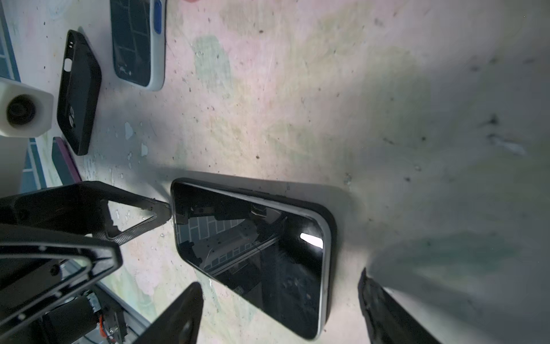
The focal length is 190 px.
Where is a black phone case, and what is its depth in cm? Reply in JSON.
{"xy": [81, 81], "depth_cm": 25.2}
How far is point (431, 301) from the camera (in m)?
0.09
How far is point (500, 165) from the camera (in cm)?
7.3
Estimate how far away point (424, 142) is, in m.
0.08
